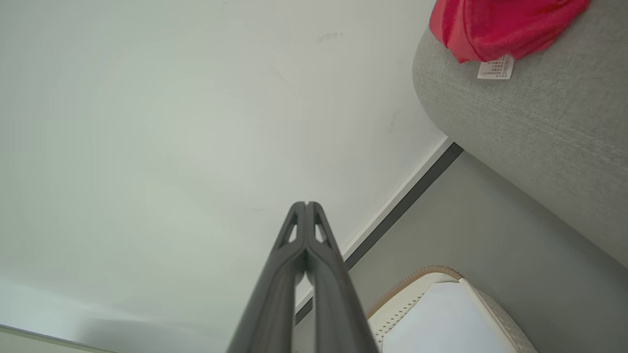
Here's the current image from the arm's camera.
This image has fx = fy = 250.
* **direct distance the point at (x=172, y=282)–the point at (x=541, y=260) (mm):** 926
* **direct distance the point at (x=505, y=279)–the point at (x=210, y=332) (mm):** 971
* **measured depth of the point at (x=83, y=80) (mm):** 467
